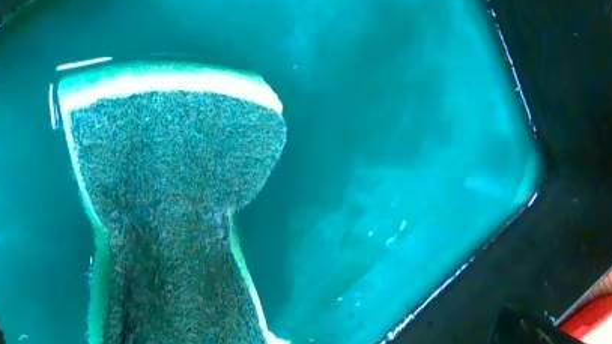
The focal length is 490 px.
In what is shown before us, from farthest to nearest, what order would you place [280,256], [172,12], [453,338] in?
[453,338] → [280,256] → [172,12]

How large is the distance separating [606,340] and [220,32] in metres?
0.26

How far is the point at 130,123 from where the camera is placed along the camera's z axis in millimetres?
109

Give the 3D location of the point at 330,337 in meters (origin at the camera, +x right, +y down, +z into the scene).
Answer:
(0.008, 0.063, 0.188)

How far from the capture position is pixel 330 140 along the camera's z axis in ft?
0.54

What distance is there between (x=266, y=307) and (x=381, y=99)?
0.08m

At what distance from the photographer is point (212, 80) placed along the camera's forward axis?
0.13 m

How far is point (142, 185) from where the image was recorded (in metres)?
0.11

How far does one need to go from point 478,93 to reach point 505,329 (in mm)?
110

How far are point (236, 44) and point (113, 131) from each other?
0.157 ft

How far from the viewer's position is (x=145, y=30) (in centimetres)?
12.6

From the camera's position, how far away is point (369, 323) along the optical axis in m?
0.20

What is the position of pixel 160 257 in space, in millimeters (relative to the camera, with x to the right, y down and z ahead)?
(-37, 22, 121)

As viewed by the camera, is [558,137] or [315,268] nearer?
[315,268]

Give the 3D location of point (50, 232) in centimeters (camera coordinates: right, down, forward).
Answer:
(-7.1, 1.7, 12.9)

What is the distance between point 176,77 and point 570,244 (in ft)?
0.52

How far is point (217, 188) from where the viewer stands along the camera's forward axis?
0.408ft

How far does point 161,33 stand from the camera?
0.13 metres

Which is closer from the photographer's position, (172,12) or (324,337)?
(172,12)

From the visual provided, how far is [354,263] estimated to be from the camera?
0.602 ft

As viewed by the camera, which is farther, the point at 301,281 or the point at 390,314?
the point at 390,314

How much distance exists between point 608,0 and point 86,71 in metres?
0.14

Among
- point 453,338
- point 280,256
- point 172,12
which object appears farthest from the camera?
point 453,338
